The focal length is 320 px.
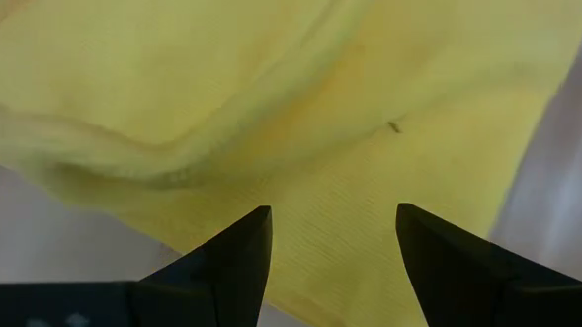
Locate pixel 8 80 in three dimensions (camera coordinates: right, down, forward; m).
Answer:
(-0.093, -0.027, 0.108)

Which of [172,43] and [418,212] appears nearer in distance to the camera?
[418,212]

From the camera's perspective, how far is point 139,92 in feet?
0.388

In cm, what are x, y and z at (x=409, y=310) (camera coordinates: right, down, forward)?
(5.0, 6.2, 13.2)

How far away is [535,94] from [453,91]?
4.8cm

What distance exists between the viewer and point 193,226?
12.1 centimetres

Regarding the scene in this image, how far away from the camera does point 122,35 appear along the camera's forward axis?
11.8 cm

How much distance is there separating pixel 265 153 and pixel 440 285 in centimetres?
7.6

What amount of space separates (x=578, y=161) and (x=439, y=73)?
106mm

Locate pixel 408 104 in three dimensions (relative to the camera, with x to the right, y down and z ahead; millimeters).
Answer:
(52, -26, 140)

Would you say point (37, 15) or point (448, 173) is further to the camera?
point (448, 173)

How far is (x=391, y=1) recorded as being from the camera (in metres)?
0.146

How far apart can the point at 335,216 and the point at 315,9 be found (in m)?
0.088

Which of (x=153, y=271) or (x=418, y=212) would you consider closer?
(x=418, y=212)

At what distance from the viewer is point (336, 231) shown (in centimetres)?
12.9

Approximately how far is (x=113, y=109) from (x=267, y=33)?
0.213 feet

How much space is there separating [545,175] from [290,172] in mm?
143

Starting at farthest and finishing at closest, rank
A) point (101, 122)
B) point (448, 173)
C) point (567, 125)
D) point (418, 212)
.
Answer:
point (567, 125) > point (448, 173) > point (101, 122) > point (418, 212)

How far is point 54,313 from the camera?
36 millimetres

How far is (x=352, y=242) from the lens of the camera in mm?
130

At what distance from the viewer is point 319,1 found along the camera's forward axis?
137mm

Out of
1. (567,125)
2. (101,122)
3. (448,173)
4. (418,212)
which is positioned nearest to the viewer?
(418,212)

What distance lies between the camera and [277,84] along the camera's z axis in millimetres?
128
